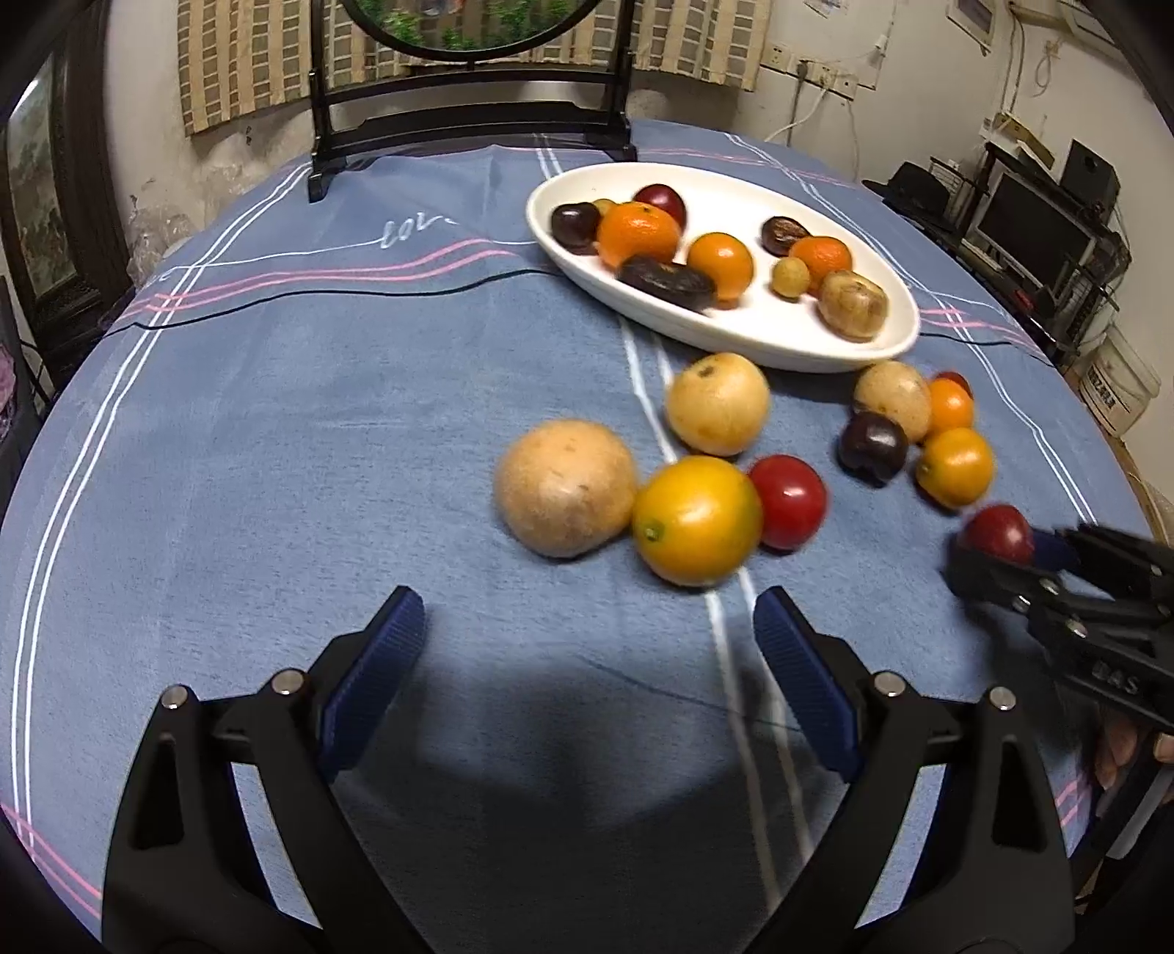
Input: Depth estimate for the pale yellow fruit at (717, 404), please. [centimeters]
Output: Roughly 15 centimeters.
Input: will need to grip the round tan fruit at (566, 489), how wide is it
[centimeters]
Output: Roughly 4 centimeters.
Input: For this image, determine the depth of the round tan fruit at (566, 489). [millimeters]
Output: Roughly 124 millimeters.
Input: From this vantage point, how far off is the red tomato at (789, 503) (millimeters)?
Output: Roughly 131 millimeters.
